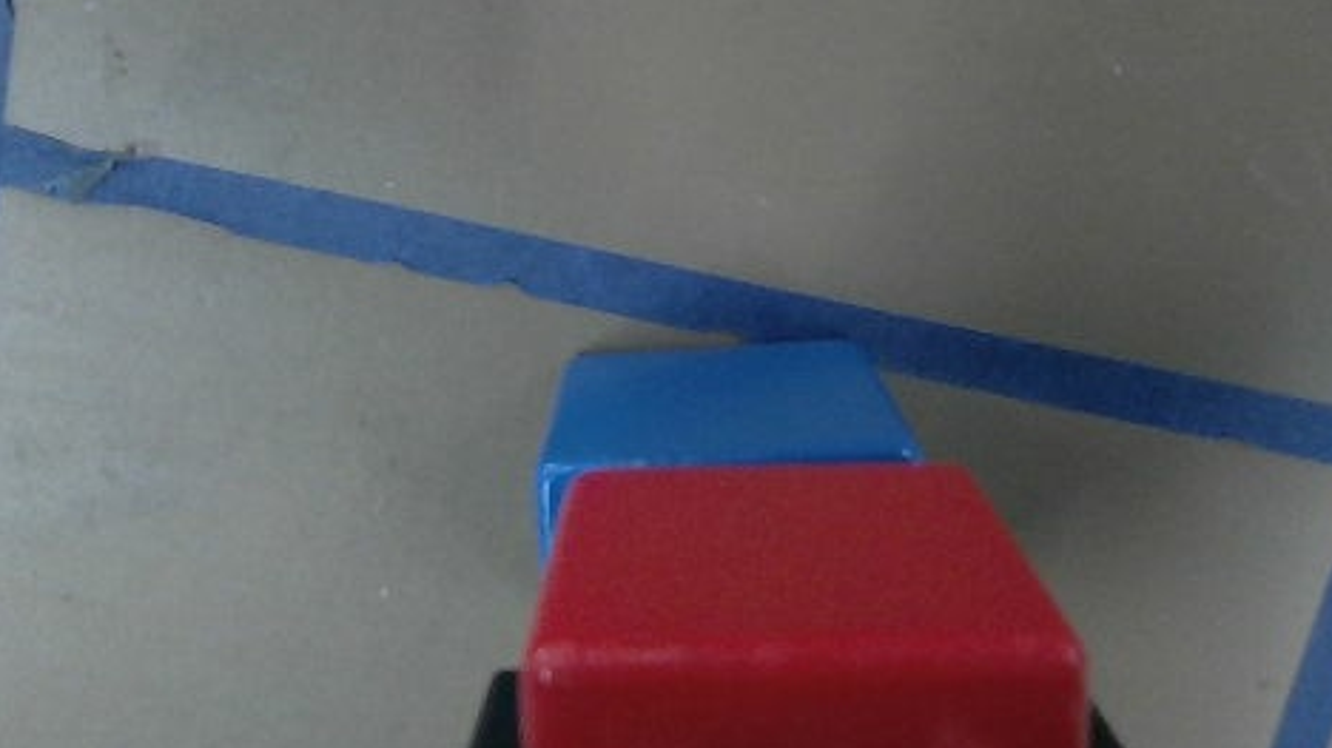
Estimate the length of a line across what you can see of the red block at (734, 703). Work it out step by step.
Actual size ≈ 5.1 cm
Edges: (522, 703), (1085, 703)
Size in the image = 1085 - 522 = 563 px
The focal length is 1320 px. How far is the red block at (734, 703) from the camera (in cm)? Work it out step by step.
Depth = focal length × actual size / size in the image = 1320 × 5.1 / 563 = 12.0 cm
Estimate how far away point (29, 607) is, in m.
0.221
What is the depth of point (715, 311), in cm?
21.2
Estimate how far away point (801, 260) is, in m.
0.211
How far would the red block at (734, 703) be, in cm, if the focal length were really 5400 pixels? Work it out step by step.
Depth = focal length × actual size / size in the image = 5400 × 5.1 / 563 = 48.9 cm
